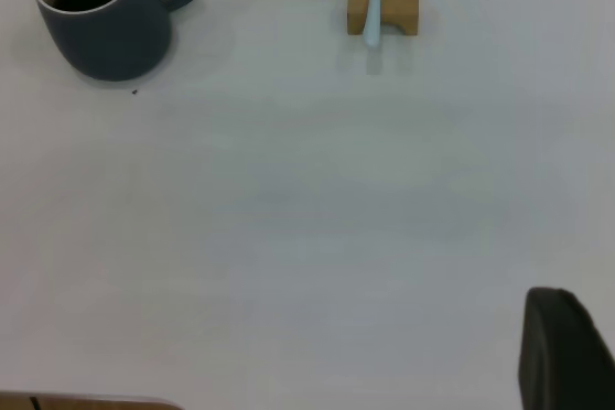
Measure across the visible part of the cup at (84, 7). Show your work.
Actual span ≈ 10.8 cm
Opposite edges: (36, 2), (171, 17)
Span in pixels = √((171 - 36)² + (17 - 2)²) = 136 px
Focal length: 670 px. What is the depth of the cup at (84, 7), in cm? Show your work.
Depth = focal length × actual span / span in pixels = 670 × 10.8 / 136 = 53.2 cm
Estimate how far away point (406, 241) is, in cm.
49.7
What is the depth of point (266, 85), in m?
0.562
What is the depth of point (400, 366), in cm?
45.5
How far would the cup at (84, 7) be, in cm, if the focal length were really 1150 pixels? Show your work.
Depth = focal length × actual span / span in pixels = 1150 × 10.8 / 136 = 91.3 cm
